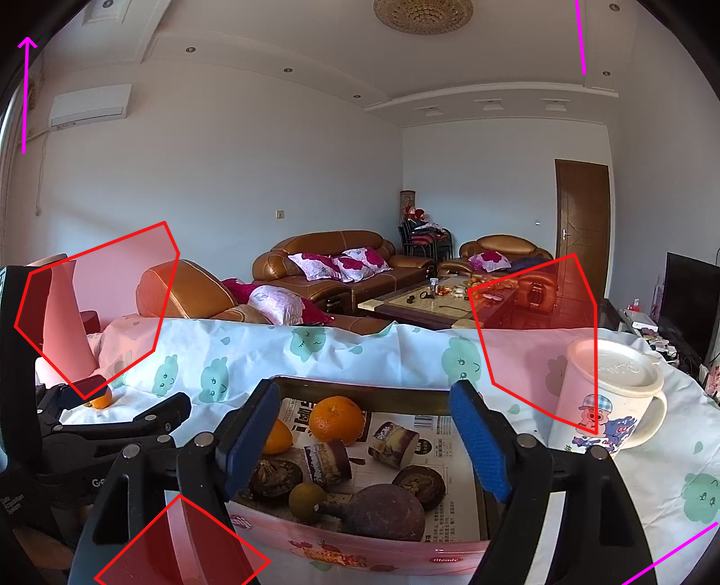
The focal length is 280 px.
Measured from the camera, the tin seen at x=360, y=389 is 0.8 feet away.
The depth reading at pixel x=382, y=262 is 10.6 feet.
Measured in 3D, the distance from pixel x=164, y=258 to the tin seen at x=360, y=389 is 8.0 feet.
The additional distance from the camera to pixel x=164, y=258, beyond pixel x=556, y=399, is 5.5 feet.
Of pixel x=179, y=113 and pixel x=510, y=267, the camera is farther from pixel x=510, y=267.
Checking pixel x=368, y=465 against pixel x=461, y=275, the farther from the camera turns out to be pixel x=461, y=275.
